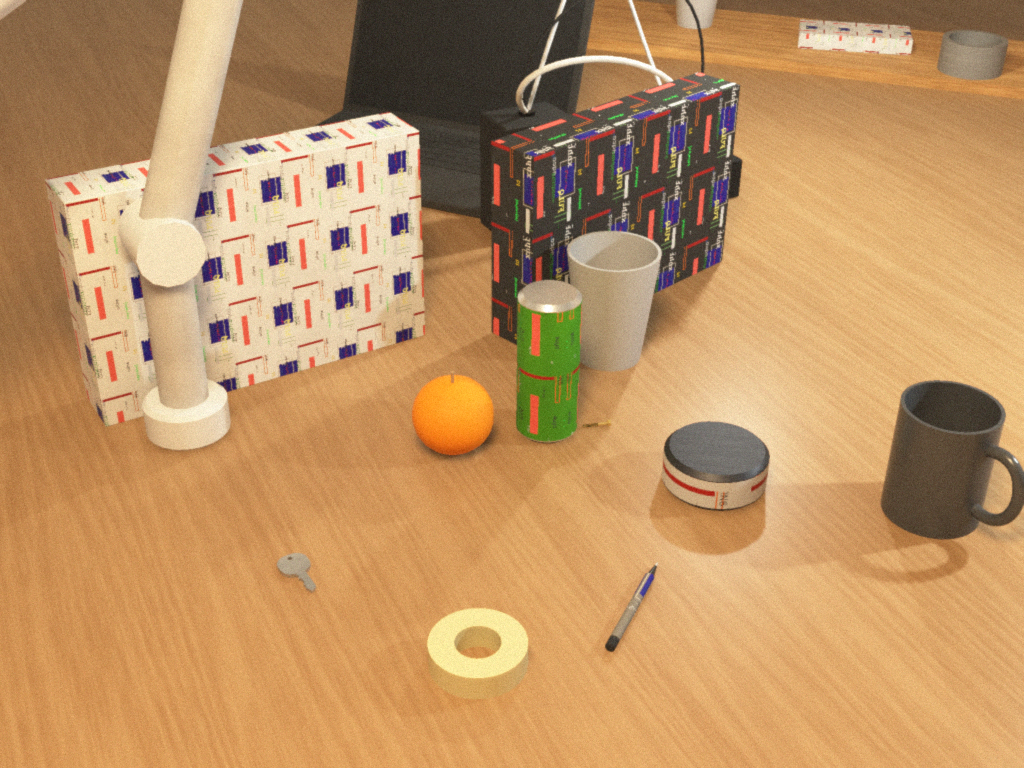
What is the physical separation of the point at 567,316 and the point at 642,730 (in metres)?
0.351

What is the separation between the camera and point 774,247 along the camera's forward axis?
1.436 meters

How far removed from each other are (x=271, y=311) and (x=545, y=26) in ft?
2.252

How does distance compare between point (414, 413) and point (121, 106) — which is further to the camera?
point (121, 106)

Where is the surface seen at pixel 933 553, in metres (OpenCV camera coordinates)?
(0.321, 0.129, 0.975)

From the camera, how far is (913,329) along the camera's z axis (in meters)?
1.276

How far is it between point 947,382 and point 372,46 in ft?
3.367

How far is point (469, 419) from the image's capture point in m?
1.046

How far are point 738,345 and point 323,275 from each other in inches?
15.95

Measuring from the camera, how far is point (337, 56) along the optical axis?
79.65 inches

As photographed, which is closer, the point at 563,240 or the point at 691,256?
the point at 563,240

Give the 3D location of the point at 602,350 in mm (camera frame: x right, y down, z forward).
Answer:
(84, -31, 1188)

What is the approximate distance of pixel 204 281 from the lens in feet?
3.610

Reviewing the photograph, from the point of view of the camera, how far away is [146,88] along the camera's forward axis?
6.179 ft

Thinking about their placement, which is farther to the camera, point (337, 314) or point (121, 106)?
point (121, 106)

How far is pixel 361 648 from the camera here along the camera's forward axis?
2.892 ft

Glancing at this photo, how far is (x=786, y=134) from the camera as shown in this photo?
1.742 m
